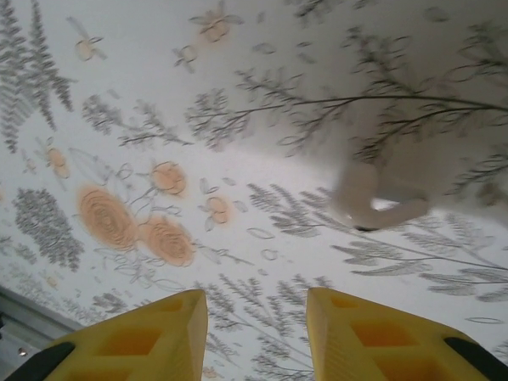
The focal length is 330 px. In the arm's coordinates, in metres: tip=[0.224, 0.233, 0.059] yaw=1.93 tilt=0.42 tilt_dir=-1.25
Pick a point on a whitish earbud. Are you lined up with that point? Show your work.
Whitish earbud: at (357, 201)
Going straight down, the gripper lands at: (304, 219)
Offset right in the image ≈ 0.020 m
Offset up in the image ≈ 0.015 m
Image right, in the arm's axes = (cos(yaw), sin(yaw)) = (cos(1.93), sin(1.93)) = (-0.352, 0.936)
Image up, in the arm's axes = (-sin(yaw), cos(yaw)) = (-0.936, -0.352)
Move = offset right × image right + offset up × image up = 0.020 × (-0.352, 0.936) + 0.015 × (-0.936, -0.352) = (-0.021, 0.013) m
New position = tip + move = (0.224, 0.233) + (-0.021, 0.013) = (0.203, 0.246) m
Length of the move = √((-0.021)² + 0.013²) = 0.025 m
Lined up (within 0.02 m)? 0.025 ≥ 0.02, so no
